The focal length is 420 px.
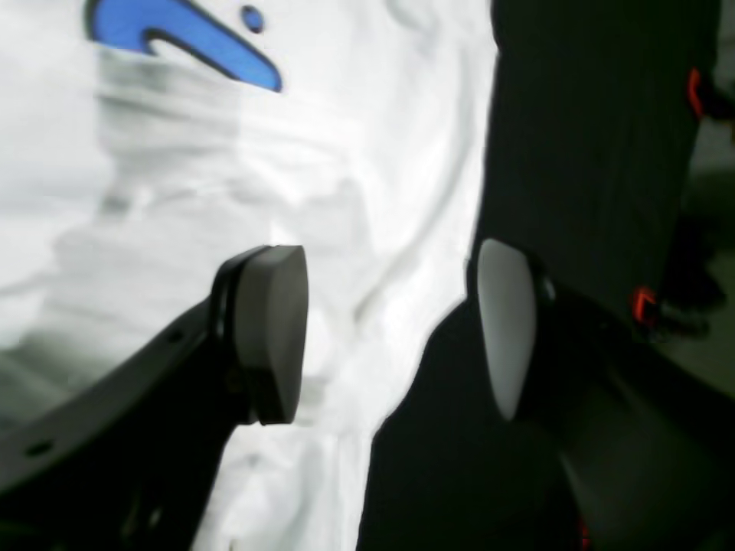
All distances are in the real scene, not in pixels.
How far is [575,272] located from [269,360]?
33.7cm

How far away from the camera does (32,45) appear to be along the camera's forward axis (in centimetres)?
14.5

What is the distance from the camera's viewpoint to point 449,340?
11.03 inches

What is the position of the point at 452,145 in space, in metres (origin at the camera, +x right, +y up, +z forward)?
(0.051, 0.079, 0.252)

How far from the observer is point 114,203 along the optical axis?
16.2cm

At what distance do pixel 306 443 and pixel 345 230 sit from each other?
0.359ft

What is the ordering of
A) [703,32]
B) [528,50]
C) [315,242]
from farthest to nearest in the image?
[703,32] > [528,50] > [315,242]

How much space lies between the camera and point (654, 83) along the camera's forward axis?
40.8 cm

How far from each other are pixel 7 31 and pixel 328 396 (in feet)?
0.618

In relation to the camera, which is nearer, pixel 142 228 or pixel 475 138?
pixel 142 228

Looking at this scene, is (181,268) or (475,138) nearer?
(181,268)

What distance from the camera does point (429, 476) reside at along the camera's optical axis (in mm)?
281

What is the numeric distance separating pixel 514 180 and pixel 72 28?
0.261 m

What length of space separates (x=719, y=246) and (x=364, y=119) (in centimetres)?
187.5

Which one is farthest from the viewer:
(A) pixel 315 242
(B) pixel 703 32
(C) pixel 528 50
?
(B) pixel 703 32

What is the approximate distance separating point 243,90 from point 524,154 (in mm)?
210

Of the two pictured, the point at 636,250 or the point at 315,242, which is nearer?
the point at 315,242

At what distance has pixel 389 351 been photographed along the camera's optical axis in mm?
238

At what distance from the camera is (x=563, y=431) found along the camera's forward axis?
74 millimetres

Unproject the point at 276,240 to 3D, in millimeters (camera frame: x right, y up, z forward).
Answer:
(-42, 16, 198)

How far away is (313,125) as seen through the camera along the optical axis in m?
0.205

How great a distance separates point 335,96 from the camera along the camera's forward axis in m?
0.211

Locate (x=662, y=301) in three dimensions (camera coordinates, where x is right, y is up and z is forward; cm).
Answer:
(31.0, -2.8, 42.4)
